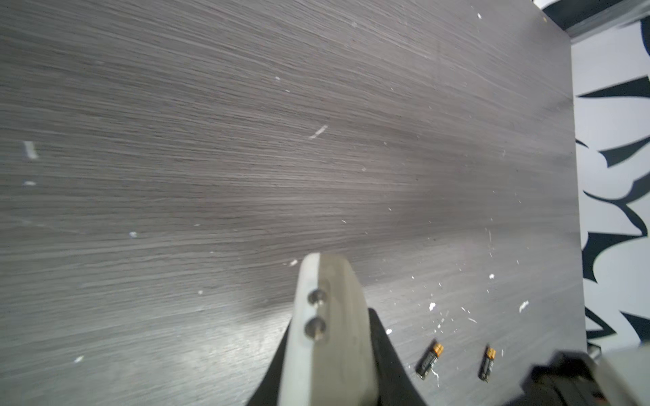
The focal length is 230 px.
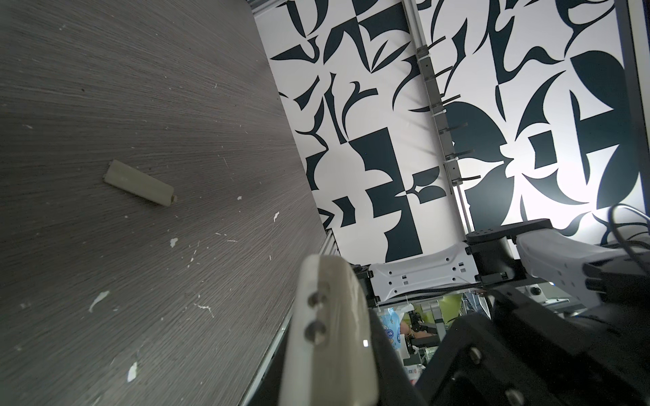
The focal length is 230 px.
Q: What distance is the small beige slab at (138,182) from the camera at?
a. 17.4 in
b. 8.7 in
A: b. 8.7 in
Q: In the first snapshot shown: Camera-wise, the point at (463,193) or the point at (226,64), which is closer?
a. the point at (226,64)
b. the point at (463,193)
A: a. the point at (226,64)
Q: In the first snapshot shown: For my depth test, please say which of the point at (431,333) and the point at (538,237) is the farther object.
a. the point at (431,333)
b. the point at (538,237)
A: b. the point at (538,237)
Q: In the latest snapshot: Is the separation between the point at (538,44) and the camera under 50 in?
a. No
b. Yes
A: b. Yes
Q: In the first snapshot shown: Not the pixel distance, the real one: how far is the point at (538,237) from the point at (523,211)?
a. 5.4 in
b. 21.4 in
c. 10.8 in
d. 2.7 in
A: d. 2.7 in
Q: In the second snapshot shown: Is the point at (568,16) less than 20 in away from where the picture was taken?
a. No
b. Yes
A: a. No
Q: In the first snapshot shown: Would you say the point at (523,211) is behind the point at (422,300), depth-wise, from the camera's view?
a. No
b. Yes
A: b. Yes
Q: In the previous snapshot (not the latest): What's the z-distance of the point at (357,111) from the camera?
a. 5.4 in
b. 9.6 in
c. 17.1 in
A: b. 9.6 in
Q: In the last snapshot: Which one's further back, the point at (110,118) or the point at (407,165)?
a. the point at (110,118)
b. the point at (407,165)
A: b. the point at (407,165)
